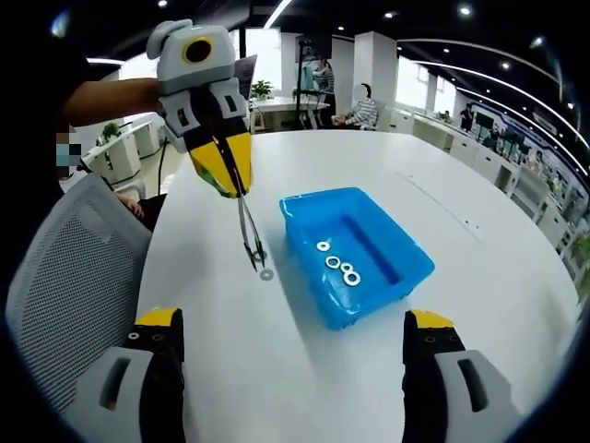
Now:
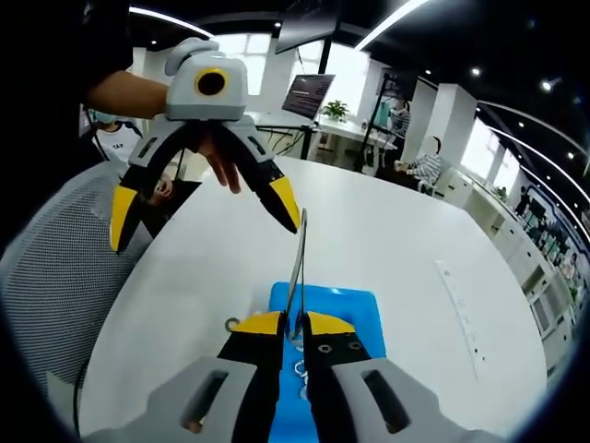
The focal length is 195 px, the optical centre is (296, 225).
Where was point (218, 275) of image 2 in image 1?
[226, 228]
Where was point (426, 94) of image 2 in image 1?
[344, 49]
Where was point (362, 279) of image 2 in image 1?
hidden
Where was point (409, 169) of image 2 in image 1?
[347, 119]
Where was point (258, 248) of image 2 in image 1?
[249, 200]
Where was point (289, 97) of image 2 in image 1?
hidden
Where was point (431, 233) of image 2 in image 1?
[385, 154]
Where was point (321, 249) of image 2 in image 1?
[299, 185]
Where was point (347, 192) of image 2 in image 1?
[300, 145]
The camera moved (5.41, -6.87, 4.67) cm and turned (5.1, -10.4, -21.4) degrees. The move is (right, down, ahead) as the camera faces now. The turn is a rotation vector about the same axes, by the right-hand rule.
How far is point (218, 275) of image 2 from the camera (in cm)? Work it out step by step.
In image 1: (226, 228)
Lens distortion: too large to triangulate
Depth ~ 25.2 cm
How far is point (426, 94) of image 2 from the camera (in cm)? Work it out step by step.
In image 1: (344, 49)
Lens distortion: too large to triangulate
Depth ~ 282.8 cm
